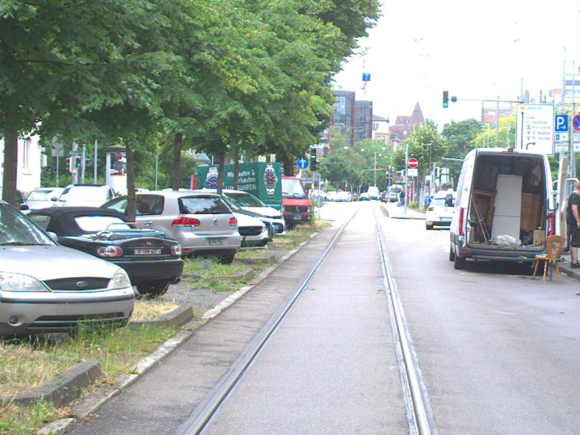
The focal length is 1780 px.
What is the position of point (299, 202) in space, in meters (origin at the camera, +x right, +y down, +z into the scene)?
(0.33, -0.51, 61.84)

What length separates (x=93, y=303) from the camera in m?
16.0

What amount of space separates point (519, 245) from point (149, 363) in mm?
21988

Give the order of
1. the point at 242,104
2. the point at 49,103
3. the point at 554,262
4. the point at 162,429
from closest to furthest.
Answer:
the point at 162,429
the point at 49,103
the point at 554,262
the point at 242,104

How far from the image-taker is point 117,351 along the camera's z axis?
16.0 metres

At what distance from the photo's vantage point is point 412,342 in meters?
18.5

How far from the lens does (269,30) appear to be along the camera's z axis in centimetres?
3135

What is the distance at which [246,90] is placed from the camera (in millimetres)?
37523

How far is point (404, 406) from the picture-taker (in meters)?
12.9

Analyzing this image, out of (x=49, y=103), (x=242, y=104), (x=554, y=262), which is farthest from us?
(x=242, y=104)

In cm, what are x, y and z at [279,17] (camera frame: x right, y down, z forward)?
(-21, -421, 3779)

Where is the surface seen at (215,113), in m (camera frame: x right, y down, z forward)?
(-1.30, -1.80, 31.22)

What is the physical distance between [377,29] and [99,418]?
2128 inches

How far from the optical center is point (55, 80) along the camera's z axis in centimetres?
2076

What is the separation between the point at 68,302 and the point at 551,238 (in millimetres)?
22332

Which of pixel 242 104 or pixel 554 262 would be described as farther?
pixel 242 104

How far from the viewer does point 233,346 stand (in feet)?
57.5

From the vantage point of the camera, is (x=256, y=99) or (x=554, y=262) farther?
(x=256, y=99)

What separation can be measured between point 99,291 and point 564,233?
69.4 feet

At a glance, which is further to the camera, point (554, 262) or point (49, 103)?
point (554, 262)

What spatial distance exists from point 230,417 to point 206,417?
20cm

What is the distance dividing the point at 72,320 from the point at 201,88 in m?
15.1

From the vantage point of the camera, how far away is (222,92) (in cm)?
3739
